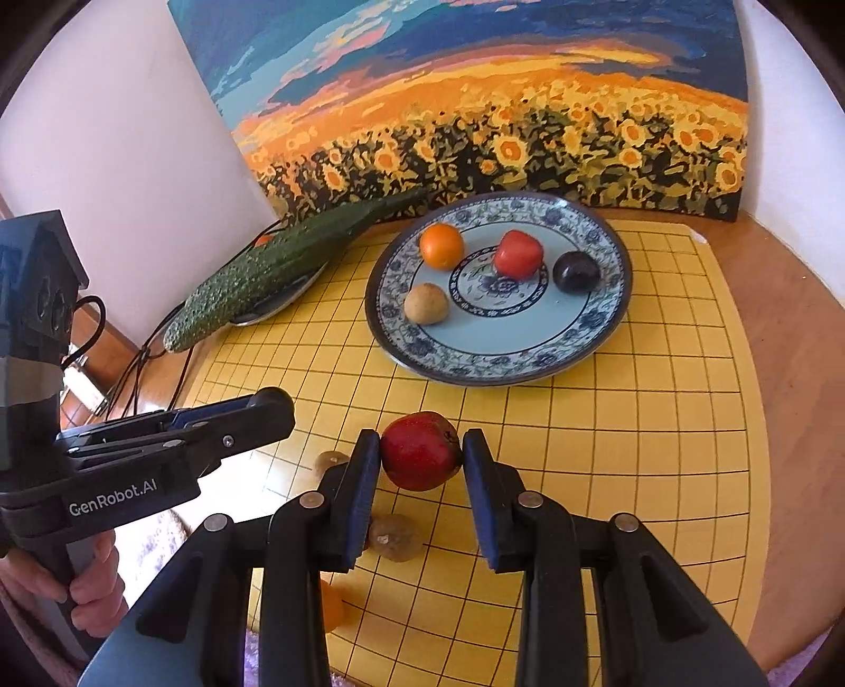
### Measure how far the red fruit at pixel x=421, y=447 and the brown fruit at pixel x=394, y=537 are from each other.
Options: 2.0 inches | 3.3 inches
2.0 inches

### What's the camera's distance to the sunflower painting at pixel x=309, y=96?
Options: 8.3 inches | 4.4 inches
8.3 inches

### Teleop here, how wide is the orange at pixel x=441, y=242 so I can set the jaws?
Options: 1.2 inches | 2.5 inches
1.2 inches

